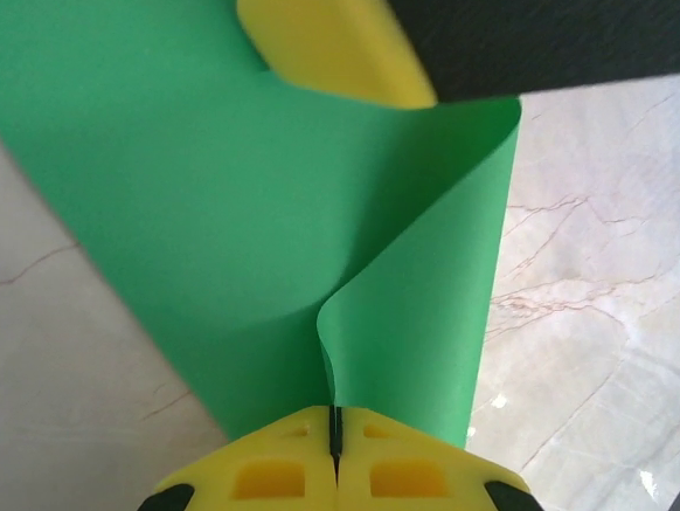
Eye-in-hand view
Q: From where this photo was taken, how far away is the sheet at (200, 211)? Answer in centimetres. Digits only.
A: 8.2
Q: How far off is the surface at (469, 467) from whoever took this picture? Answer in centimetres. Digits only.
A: 6.6
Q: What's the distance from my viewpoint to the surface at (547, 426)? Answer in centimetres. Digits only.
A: 15.3
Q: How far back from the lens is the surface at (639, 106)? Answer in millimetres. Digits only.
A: 175
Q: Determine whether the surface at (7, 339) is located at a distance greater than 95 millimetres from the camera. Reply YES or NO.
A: NO.
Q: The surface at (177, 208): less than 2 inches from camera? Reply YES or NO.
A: NO.
